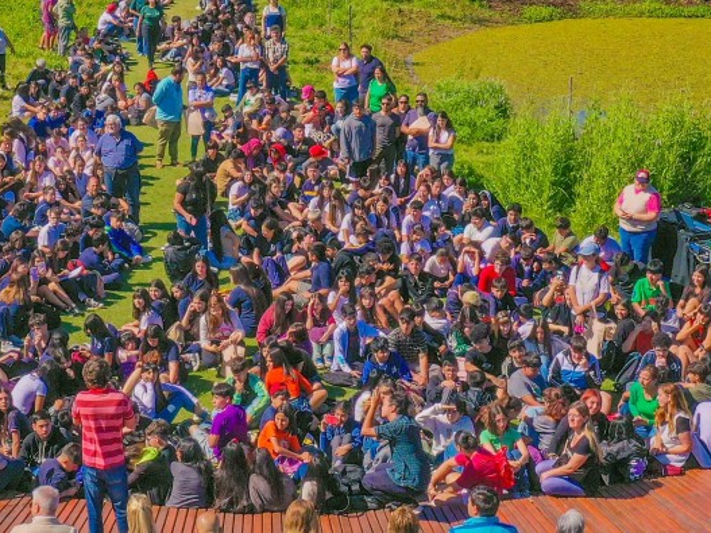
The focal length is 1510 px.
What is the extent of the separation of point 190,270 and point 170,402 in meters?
3.97

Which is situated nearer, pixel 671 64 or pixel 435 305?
pixel 435 305

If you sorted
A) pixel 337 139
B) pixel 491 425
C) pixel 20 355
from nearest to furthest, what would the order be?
1. pixel 491 425
2. pixel 20 355
3. pixel 337 139

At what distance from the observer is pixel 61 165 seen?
19530mm

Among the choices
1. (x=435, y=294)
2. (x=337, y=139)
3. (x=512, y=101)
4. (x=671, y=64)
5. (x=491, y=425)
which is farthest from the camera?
(x=671, y=64)

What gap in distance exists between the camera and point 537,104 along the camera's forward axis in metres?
30.8

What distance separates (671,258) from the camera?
18102mm

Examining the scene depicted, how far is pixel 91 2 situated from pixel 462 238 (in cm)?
2035

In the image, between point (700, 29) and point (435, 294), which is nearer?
point (435, 294)

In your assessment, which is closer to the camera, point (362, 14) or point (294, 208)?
point (294, 208)

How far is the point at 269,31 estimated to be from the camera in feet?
85.5

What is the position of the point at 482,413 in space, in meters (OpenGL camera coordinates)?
(1.01, -1.18, -12.18)

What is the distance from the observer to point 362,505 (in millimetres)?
11613

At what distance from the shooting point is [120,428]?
9921 mm

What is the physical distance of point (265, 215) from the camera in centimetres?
1828

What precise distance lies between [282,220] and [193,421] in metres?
5.95

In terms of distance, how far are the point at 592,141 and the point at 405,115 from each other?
2.86 meters

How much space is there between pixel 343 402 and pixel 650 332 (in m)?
4.06

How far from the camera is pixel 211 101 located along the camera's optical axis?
21.9 m

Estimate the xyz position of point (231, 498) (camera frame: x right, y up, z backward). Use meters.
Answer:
(-0.92, -1.73, -11.24)

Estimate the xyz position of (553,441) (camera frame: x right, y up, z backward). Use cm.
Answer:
(158, -140, -1217)

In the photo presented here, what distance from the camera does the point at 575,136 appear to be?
22.3 metres

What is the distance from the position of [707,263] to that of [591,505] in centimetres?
588
